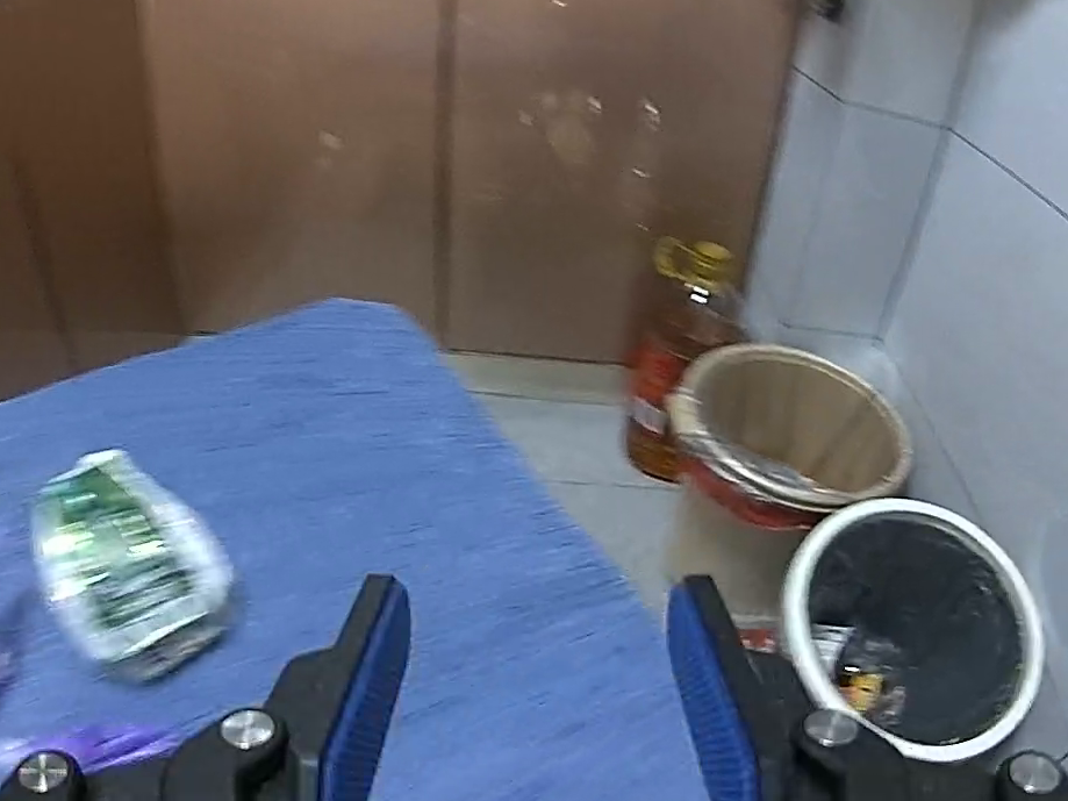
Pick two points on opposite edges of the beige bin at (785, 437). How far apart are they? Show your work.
Actual span ~ 33.1 cm
Opposite edges: (668, 558), (850, 373)
Span in pixels = sqrt((850 - 668)**2 + (558 - 373)**2) = 260 px
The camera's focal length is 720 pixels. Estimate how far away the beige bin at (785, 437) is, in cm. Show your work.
Depth = focal length * actual span / span in pixels = 720 * 33.1 / 260 = 91.7 cm
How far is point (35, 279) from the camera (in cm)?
68.6
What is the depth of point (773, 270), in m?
0.924
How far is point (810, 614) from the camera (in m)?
0.630
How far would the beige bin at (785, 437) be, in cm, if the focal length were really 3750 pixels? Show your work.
Depth = focal length * actual span / span in pixels = 3750 * 33.1 / 260 = 477.4 cm
